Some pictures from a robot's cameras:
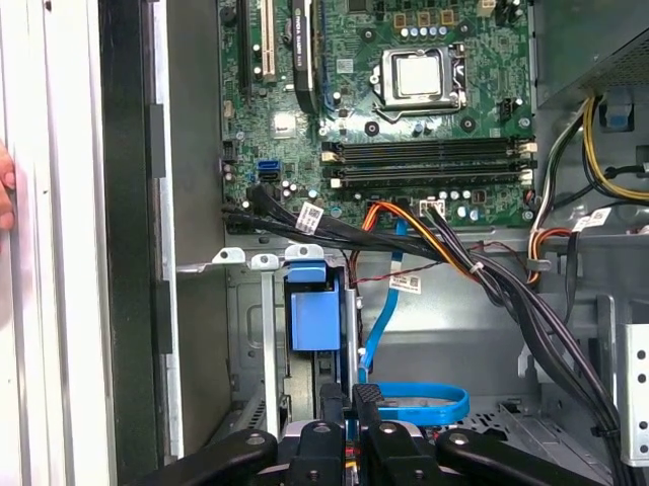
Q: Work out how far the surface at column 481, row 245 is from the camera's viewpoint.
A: ~32.0 centimetres.
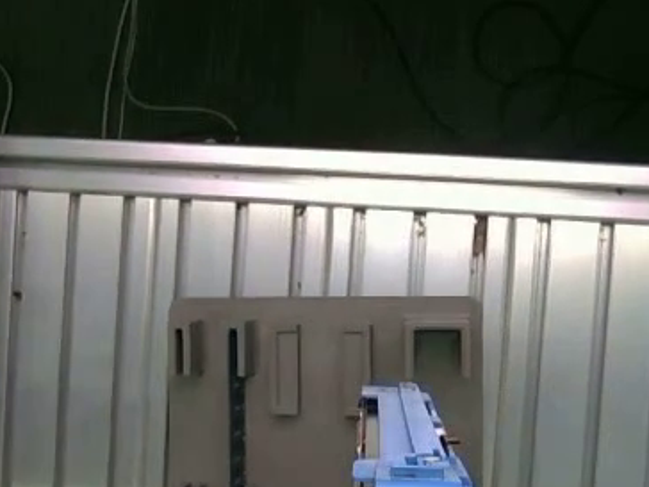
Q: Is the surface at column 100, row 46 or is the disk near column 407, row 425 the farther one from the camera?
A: The surface at column 100, row 46.
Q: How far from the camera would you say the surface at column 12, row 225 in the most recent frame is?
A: ~50.9 centimetres.
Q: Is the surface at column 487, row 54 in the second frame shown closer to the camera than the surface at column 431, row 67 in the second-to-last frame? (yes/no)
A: No.
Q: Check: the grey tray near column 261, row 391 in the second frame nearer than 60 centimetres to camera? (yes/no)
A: Yes.
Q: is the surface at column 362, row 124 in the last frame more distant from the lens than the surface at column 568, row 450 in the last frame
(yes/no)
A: Yes.
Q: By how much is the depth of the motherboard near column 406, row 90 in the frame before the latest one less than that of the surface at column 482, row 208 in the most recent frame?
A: 14.3 centimetres.
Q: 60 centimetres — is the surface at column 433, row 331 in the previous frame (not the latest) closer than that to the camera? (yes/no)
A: Yes.
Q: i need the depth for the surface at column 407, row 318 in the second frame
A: ~45.0 centimetres.
